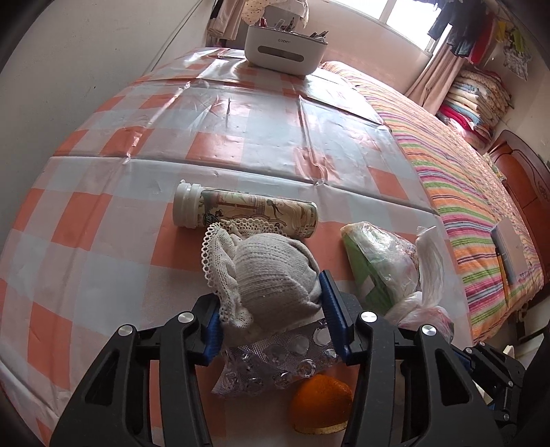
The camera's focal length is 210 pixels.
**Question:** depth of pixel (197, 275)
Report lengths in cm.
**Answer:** Maybe 13.2 centimetres.

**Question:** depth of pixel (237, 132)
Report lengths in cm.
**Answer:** Maybe 23.4 centimetres.

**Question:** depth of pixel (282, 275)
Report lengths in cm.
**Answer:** Maybe 9.3 centimetres.

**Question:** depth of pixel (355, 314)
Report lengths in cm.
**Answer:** Maybe 7.9 centimetres.

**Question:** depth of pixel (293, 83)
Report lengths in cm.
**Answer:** Maybe 40.4 centimetres.

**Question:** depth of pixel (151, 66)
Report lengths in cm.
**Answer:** Maybe 51.9 centimetres.

